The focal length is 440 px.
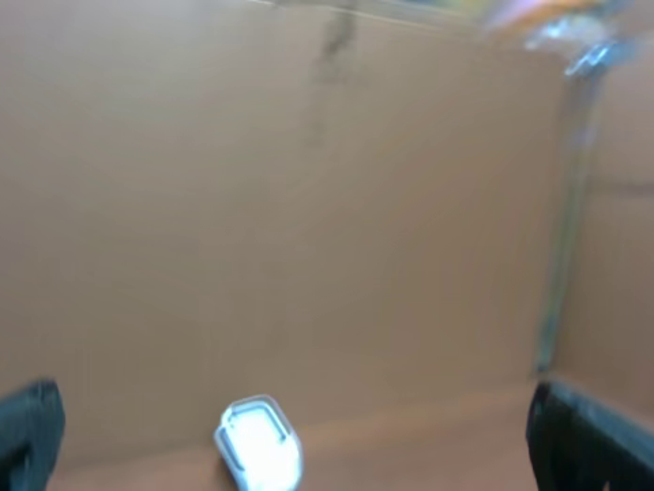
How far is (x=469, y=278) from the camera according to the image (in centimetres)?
96.9

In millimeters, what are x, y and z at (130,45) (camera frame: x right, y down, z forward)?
(-275, -279, 593)

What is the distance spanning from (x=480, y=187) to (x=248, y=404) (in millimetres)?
624

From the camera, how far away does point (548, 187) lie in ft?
3.400

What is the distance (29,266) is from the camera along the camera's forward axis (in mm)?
576

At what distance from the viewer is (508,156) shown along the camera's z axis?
96.4 cm

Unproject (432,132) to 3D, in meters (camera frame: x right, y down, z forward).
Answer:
(0.198, -0.213, 0.860)

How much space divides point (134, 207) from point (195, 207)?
0.297 ft

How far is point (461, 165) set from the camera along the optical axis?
2.973 ft

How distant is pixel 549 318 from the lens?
111.6 cm

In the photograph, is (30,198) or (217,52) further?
(217,52)

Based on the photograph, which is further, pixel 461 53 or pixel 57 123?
pixel 461 53

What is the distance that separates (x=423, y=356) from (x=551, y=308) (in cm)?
38.8

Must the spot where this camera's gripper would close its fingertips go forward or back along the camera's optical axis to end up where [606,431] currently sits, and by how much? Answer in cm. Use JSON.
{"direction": "back", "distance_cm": 2.0}

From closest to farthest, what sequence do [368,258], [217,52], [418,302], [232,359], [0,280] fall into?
[0,280]
[217,52]
[232,359]
[368,258]
[418,302]

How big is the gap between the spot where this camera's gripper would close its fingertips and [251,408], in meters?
0.669

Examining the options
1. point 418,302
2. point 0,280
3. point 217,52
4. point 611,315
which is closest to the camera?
point 0,280

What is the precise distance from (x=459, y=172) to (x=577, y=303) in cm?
47.6

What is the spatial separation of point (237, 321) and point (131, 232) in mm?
226

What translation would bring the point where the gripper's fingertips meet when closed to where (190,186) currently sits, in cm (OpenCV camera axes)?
(-20.1, -12.5, 56.8)

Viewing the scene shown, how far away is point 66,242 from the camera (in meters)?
0.594

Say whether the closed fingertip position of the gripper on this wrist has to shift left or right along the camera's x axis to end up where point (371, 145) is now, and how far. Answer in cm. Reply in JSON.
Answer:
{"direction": "right", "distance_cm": 8.6}

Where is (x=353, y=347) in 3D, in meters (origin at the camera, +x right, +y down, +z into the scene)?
(0.049, 0.195, 0.856)

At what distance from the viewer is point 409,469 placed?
28.95 inches

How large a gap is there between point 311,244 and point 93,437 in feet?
1.526

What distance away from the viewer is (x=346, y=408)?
871mm

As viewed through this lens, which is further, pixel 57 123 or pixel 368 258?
pixel 368 258
